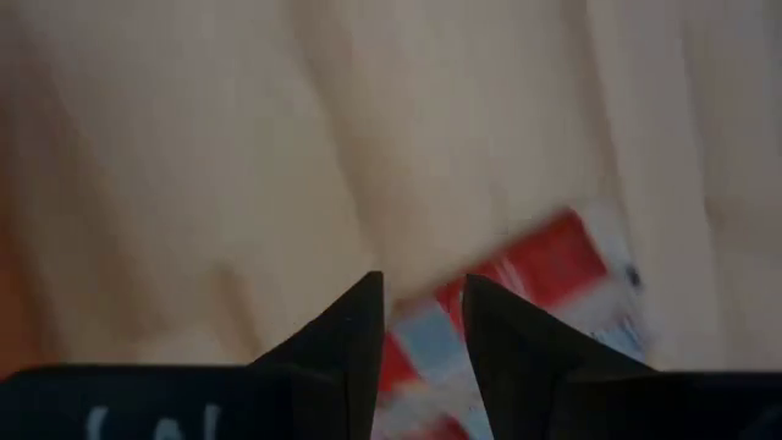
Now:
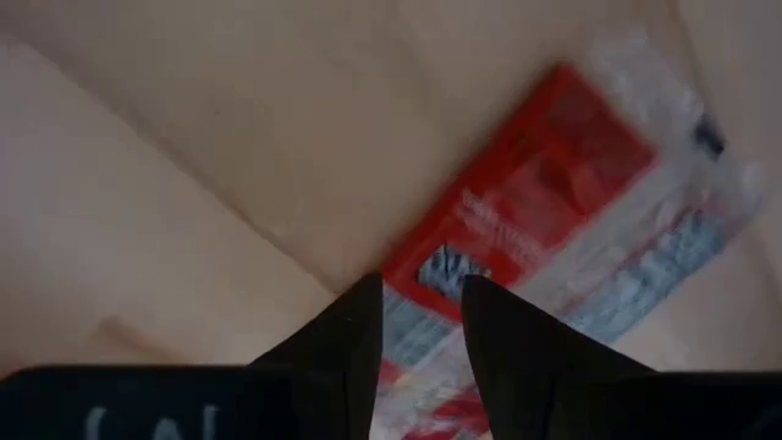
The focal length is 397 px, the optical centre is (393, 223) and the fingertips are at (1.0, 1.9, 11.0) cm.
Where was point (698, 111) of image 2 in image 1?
[627, 259]
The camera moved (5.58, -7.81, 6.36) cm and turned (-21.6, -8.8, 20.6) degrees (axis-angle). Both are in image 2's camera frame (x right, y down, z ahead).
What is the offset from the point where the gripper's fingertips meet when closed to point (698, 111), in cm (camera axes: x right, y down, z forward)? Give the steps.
Match in image 1: (627, 259)
Lens distortion: small
Without the rotation = (627, 259) rotated by (21.6, 8.8, -20.6) degrees = (710, -14)
Parallax in y = -14 - 111 = -125 px
Pixels from centre = -14 - 223 = -237 px
Depth = (focal length × move down - pixels from centre × move ahead) / parallax = (397 × (-7.81) - (-237) × 6.36) / (-125) = (-3100.57 - (-1507.32)) / (-125) = -1593.25 / (-125) = 12.7 cm
Right of the camera = (x - centre x) × depth / focal length = (698 - 393) × 12.7 / 397 = 9.8 cm
Down from the camera = (y - centre y) × depth / focal length = (111 - 223) × 12.7 / 397 = -3.6 cm
From the fingertips = (right, down, depth) - fingertips = (9.8, -3.6, 12.7) - (1.0, 1.9, 11.0) = (8.8, -5.5, 1.7) cm
Between the fingers? no
